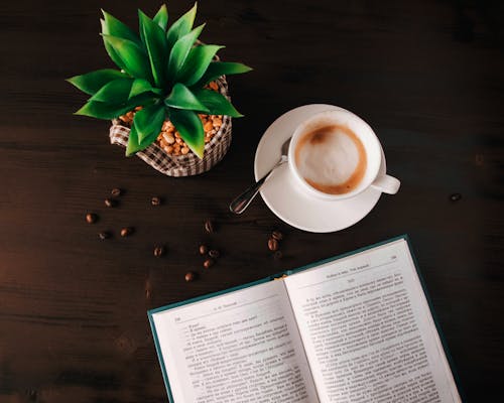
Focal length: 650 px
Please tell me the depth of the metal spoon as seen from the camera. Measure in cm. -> 66.5
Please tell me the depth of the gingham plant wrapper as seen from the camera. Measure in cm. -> 62.4
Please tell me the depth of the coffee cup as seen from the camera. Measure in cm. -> 66.1
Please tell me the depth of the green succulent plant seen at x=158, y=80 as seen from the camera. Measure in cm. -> 54.2
